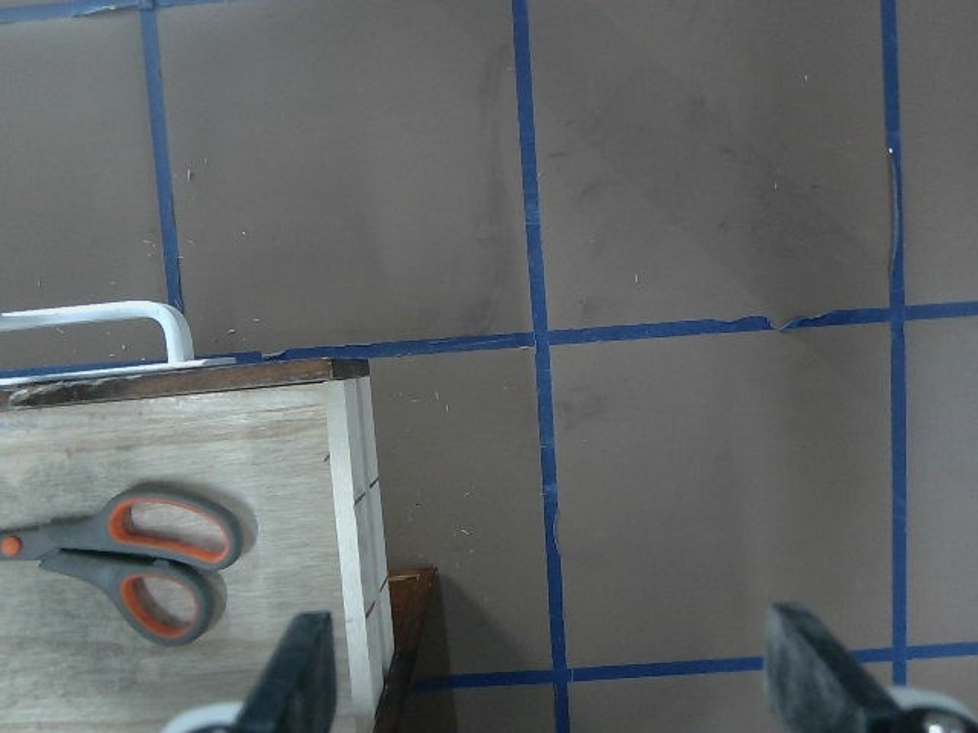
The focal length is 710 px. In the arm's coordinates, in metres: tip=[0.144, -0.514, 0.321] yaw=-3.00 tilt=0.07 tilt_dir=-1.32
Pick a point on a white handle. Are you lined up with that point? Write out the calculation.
White handle: pixel (174, 327)
Spot straight below the gripper: (518, 439)
Gap right in the picture ≈ -0.160 m
Gap up in the picture ≈ 0.075 m
Picture right, in the arm's axes = (cos(yaw), sin(yaw)) = (cos(-3.00), sin(-3.00)) = (-0.990, -0.141)
Picture up, in the arm's axes = (-sin(yaw), cos(yaw)) = (0.141, -0.990)
Move = gap right * picture right + gap up * picture up = -0.160 * (-0.990, -0.141) + 0.075 * (0.141, -0.990) = (0.169, -0.052) m
New position = tip + move = (0.144, -0.514) + (0.169, -0.052) = (0.313, -0.566) m
Length of the move = sqrt(0.169^2 + (-0.052)^2) = 0.177 m
Lined up (within 0.02 m)? 0.177 >= 0.02, so no
